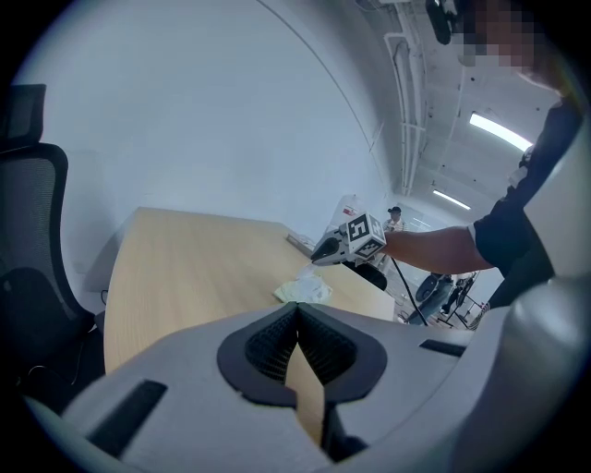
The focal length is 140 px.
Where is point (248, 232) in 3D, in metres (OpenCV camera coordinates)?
(-0.261, -0.005, 0.751)

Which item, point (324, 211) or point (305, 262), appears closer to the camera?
point (305, 262)

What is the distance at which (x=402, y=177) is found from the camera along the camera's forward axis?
3317mm

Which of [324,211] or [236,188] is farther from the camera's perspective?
[324,211]

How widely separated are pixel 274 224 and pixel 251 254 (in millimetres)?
571

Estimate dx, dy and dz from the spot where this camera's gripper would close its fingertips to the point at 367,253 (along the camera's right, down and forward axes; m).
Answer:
(0.159, -0.006, 0.191)

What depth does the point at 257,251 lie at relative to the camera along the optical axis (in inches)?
23.36

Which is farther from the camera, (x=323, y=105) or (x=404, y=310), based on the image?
(x=404, y=310)

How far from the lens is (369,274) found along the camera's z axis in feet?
3.43

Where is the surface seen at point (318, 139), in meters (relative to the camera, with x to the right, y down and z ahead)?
(0.195, -0.824, 1.088)

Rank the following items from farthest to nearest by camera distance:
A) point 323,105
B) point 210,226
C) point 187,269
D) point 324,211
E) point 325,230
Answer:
point 325,230 → point 324,211 → point 323,105 → point 210,226 → point 187,269

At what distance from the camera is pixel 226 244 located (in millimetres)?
541

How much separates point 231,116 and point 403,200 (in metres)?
5.17

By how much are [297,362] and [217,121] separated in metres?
0.99

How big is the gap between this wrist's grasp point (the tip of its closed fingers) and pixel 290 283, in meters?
0.29

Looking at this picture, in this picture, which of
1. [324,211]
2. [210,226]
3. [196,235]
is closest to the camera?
[196,235]

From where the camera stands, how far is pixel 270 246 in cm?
69.5

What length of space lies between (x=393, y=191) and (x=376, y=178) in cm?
235.8

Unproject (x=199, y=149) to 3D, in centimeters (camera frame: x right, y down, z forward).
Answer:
(-48.9, -43.0, 56.4)

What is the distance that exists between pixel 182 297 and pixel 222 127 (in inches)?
31.07

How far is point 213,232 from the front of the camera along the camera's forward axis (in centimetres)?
58.0

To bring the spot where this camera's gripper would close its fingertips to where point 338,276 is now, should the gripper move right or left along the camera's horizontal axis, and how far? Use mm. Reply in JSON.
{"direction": "right", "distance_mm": 210}

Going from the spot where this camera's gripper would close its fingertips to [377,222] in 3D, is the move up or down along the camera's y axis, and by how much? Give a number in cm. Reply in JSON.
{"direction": "up", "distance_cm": 8.0}

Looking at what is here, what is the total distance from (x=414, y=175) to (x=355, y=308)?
13.122ft

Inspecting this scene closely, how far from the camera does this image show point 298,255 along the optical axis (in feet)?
2.42

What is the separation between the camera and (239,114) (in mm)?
600

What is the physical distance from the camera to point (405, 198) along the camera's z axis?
3.85 metres
